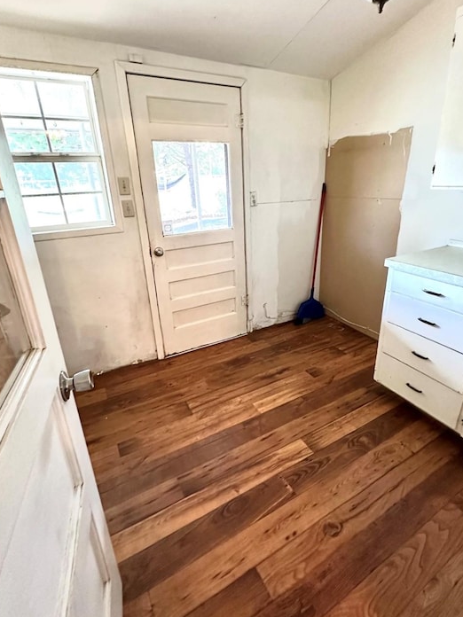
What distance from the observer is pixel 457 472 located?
1471mm

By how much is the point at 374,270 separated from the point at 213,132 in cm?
167

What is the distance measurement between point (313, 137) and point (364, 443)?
2369 mm

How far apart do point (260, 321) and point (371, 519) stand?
179 centimetres

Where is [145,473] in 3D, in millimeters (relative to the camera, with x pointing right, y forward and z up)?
(-420, 1574, -804)

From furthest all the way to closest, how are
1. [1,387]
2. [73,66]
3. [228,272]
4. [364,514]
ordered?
[228,272], [73,66], [364,514], [1,387]

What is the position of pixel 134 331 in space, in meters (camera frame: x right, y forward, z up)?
(-0.74, 2.37, -0.17)

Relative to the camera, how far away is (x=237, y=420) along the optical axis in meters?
1.86

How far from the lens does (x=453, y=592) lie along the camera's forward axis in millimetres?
1088

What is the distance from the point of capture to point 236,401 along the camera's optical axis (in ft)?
6.61

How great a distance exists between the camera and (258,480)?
1.50 metres

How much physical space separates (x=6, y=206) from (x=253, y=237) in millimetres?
2146

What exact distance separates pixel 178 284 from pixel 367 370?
155 centimetres

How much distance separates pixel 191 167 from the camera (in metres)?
2.14

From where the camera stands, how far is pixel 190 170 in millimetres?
2145

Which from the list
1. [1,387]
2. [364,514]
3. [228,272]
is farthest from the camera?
[228,272]

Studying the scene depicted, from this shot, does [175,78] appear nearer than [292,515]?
No

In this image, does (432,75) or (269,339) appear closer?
(432,75)

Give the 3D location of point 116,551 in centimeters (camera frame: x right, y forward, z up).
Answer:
(-44, 127, -94)

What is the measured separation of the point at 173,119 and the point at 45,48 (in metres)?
0.75

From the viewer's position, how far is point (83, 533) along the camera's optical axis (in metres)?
0.74

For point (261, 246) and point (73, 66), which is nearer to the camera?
point (73, 66)

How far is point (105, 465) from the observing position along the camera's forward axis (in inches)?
64.1
